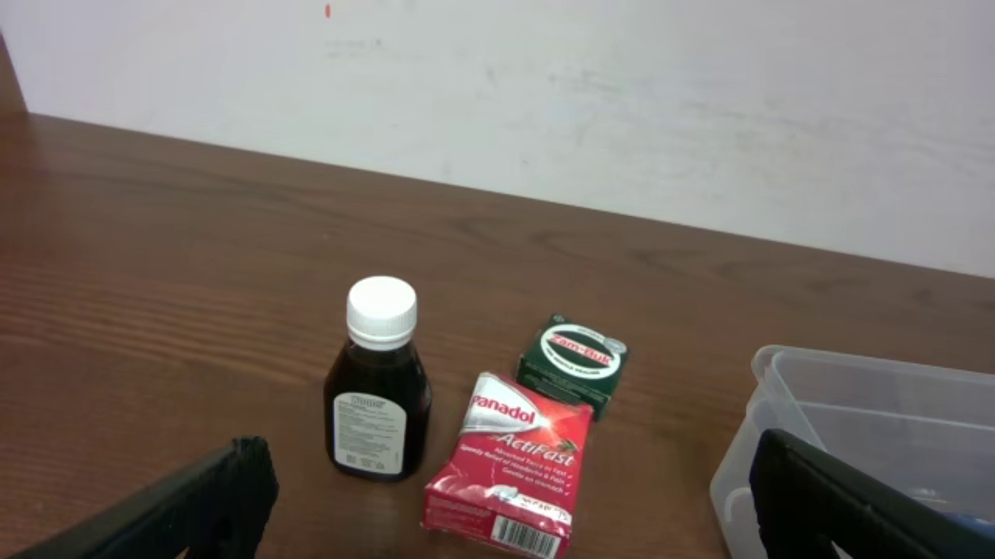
Query: Which ways, and how much each, should the gripper shift so its fingertips land on the red Panadol packet at (502, 489), in centimeters? Roughly is fine. Just the number. Positive means right and up and forward.
Result: (0, -12, 10)
Query: The box at (571, 364) sideways from the fingers: how far, in centimeters? Roughly is fine. Just the number. Positive means right.
Result: 5
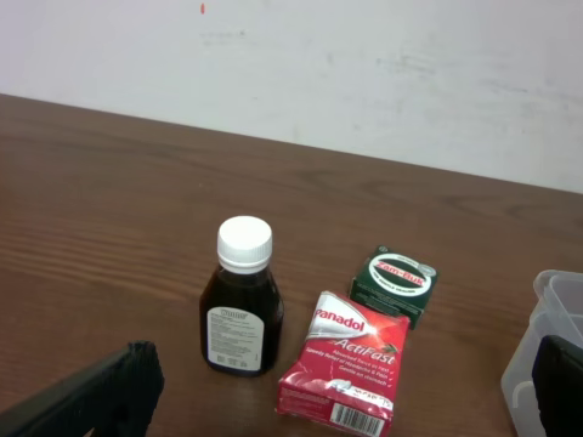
Query: Which ways, and how much each, should the gripper shift so its fingertips land on the red Panadol packet at (339, 382), in centimeters? Roughly is fine. Just the number. Use signs: + is right and up and forward.
Result: (0, -12, 10)
Query: The box at (392, 284) sideways from the fingers: how far, in centimeters? Roughly is fine. Just the number. Positive means right.
Result: 5
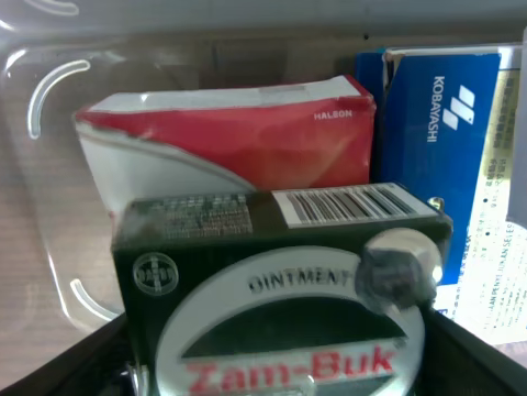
Query: Which ways, and how much each, should the gripper shift so its fingertips land on the box at (255, 317), in centimeters? Roughly is fine. Just the number. Positive means right and up and forward.
Result: (0, 2, -2)
